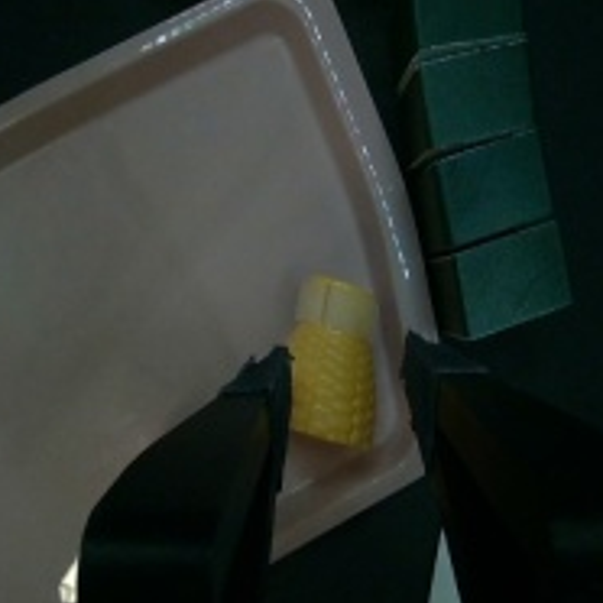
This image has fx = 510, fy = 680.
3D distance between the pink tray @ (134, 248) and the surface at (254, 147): 5 cm.
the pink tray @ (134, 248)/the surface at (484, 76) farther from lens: The pink tray @ (134, 248).
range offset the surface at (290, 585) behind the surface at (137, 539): 12 cm.
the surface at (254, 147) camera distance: 19 cm.
